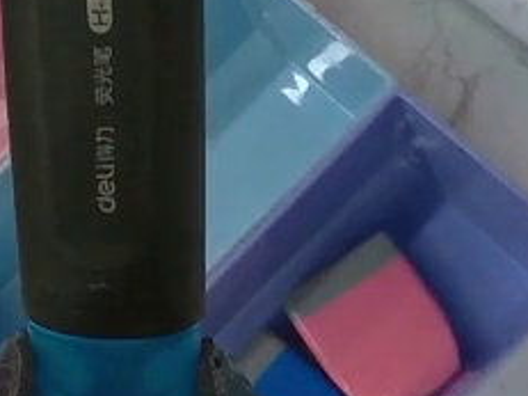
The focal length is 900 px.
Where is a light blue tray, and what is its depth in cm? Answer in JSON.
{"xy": [291, 72], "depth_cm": 33.7}
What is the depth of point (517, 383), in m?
0.301
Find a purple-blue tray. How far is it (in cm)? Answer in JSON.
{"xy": [508, 266], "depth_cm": 30.4}
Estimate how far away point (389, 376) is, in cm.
28.9
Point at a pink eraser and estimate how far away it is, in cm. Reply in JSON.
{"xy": [380, 337], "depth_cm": 29.1}
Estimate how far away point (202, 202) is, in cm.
12.5
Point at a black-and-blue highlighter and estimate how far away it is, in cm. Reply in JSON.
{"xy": [97, 37], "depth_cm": 10.7}
